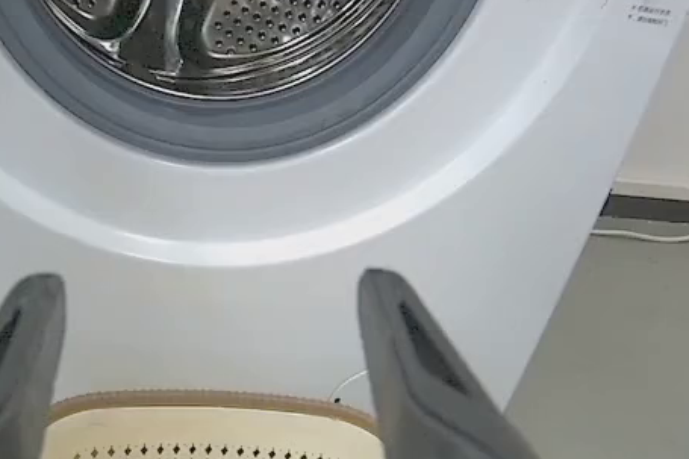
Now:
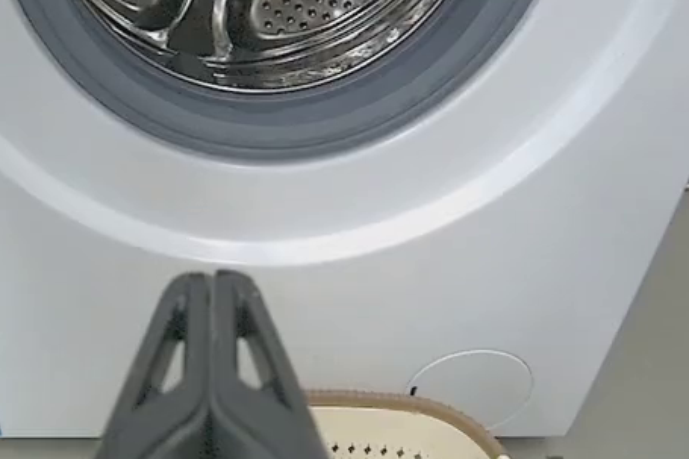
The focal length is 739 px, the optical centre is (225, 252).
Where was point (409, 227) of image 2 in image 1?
[339, 237]
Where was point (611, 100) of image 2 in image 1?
[532, 125]
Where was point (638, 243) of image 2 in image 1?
[554, 266]
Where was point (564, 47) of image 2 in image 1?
[491, 72]
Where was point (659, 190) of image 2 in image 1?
[572, 215]
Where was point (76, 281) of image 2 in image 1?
[7, 269]
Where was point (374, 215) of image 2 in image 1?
[306, 223]
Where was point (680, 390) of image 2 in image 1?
[592, 420]
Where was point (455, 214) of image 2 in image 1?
[383, 226]
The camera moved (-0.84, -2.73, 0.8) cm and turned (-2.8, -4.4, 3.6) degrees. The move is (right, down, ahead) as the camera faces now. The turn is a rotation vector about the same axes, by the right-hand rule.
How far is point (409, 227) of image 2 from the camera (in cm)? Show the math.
Same point in image 1: (339, 237)
Lens distortion: small
Corrected for the turn = (339, 237) rotated by (2.8, 4.4, -3.6) degrees = (396, 191)
Shift in y = 191 - 227 = -36 px
Pixels from centre = 191 - 252 = -61 px
Depth = (focal length * move down - pixels from centre * move ahead) / shift = (739 * (-2.73) - (-61) * 0.8) / (-36) = (-2017.47 - (-48.8)) / (-36) = -1968.67 / (-36) = 54.7 cm
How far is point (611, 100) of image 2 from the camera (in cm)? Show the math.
Same point in image 1: (532, 125)
Lens distortion: small
Corrected for the turn = (532, 125) rotated by (2.8, 4.4, -3.6) degrees = (594, 60)
Shift in y = 60 - 100 = -40 px
Pixels from centre = 60 - 252 = -192 px
Depth = (focal length * move down - pixels from centre * move ahead) / shift = (739 * (-2.73) - (-192) * 0.8) / (-40) = (-2017.47 - (-153.6)) / (-40) = -1863.87 / (-40) = 46.6 cm
